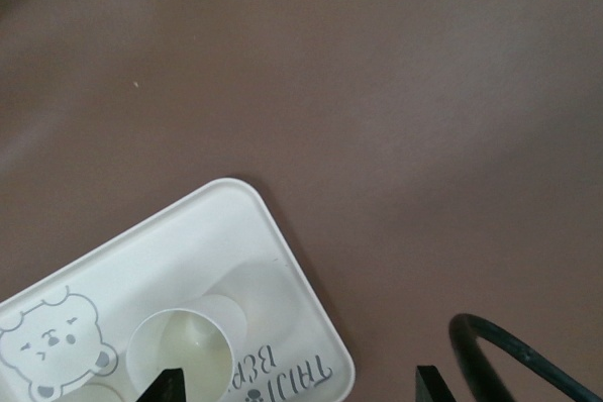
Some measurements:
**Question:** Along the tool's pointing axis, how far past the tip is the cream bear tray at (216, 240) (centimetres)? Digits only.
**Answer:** 18.5

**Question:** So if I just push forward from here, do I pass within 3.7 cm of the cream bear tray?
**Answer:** no

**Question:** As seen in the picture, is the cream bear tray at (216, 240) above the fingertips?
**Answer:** yes

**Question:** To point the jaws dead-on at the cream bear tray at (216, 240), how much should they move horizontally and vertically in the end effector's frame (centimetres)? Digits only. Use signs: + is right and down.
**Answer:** (-8.3, -2.9)

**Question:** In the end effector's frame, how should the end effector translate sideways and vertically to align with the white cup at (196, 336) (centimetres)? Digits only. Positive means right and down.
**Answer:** (-10.4, 5.8)

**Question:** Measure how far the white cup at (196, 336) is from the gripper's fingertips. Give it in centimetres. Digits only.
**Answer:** 21.8

